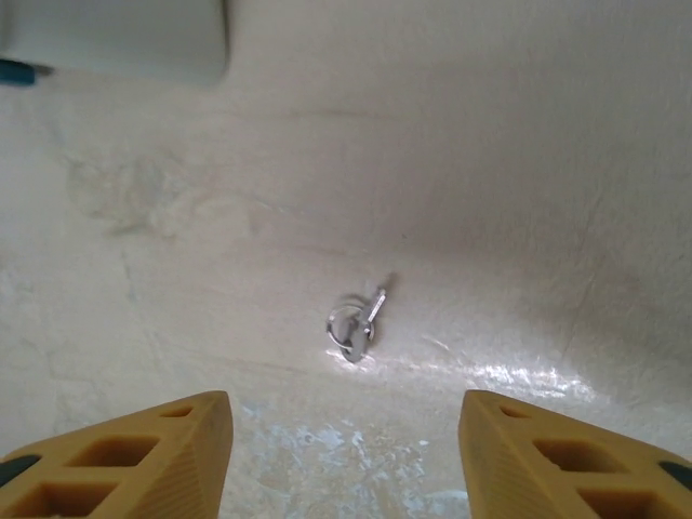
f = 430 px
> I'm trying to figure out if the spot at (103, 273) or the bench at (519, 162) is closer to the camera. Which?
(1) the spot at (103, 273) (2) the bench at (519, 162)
(2)
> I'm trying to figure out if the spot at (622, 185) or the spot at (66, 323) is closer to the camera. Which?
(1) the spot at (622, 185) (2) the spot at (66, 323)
(1)
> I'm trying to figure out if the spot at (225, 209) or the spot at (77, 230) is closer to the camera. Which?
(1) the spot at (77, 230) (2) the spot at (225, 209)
(2)
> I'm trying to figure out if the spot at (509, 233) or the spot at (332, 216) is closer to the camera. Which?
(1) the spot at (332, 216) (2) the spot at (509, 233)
(2)
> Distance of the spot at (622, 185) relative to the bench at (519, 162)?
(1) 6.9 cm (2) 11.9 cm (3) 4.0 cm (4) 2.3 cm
(4)
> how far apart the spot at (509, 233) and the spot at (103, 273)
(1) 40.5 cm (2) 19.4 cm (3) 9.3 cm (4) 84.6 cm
(2)
